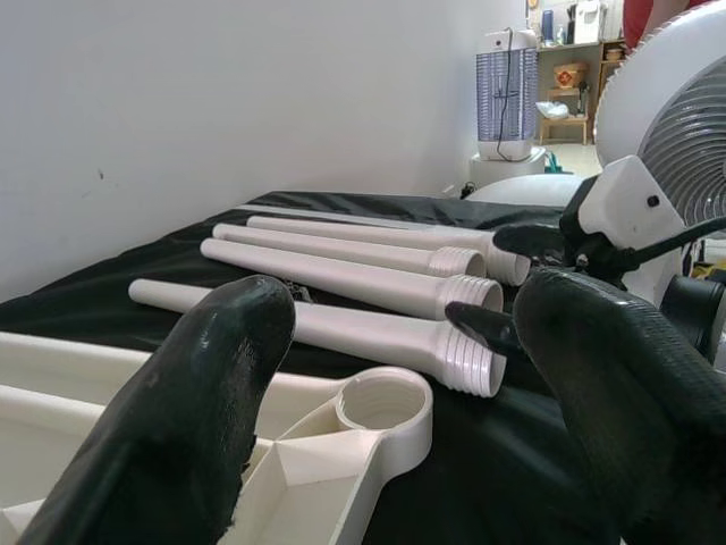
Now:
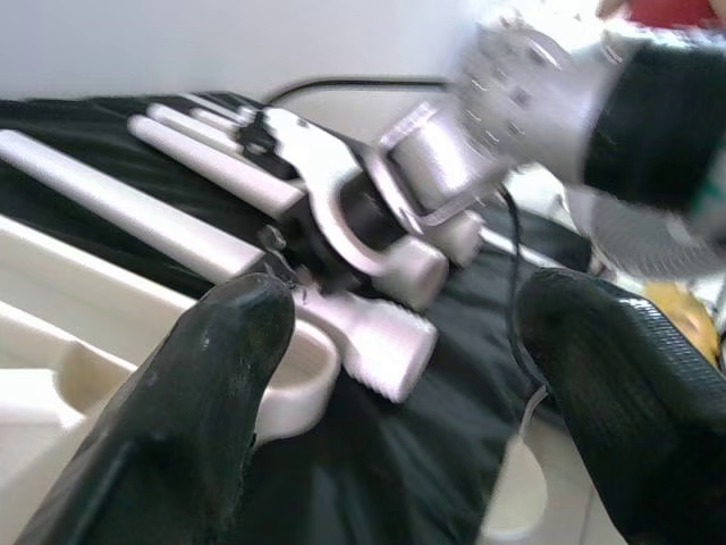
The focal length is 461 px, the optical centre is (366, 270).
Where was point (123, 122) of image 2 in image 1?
[197, 247]
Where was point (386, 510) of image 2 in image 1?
[516, 516]
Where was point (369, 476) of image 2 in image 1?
[492, 489]
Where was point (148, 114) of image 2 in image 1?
[213, 234]
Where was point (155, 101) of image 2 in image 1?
[217, 221]
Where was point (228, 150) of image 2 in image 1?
[288, 241]
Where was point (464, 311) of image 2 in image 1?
hidden
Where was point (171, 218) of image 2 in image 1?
hidden
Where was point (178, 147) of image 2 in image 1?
[247, 252]
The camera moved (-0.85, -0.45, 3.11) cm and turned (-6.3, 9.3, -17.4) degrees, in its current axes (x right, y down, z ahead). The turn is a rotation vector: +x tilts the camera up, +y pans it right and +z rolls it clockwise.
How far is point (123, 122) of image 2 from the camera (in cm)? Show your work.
Match in image 1: (197, 247)
Lens distortion: small
With the camera's turn undone = (197, 247) rotated by (6.3, -9.3, 17.4) degrees = (127, 126)
Parallax in x = 127 − 123 = 4 px, too small to triangulate
Depth ≈ 50.6 cm
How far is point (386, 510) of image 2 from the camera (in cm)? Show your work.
Match in image 1: (516, 516)
Lens distortion: small
With the camera's turn undone = (516, 516) rotated by (6.3, -9.3, 17.4) degrees = (366, 469)
Parallax in y = 469 − 510 = -41 px
Pixels from centre = 469 − 270 = 199 px
Depth = (focal length × move down − pixels from centre × move ahead) / parallax = (461 × (-0.45) − 199 × 3.11) / (-41) = (-207.45 − 618.89) / (-41) = -826.34 / (-41) = 20.2 cm
